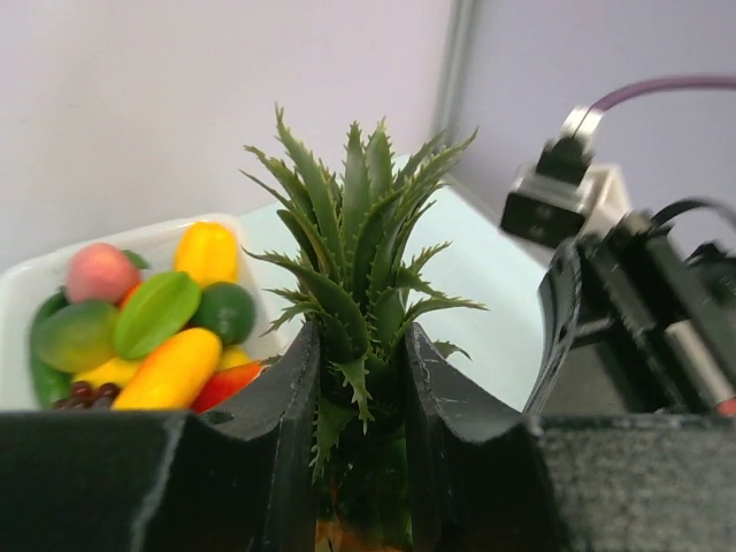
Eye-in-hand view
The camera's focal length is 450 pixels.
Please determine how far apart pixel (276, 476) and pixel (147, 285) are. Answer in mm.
412 mm

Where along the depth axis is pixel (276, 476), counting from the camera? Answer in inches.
2.4 in

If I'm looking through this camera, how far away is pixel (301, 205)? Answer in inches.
4.8 in

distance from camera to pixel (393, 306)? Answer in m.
0.124 m

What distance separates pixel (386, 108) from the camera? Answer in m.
0.729 m

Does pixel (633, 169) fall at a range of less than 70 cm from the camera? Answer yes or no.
yes

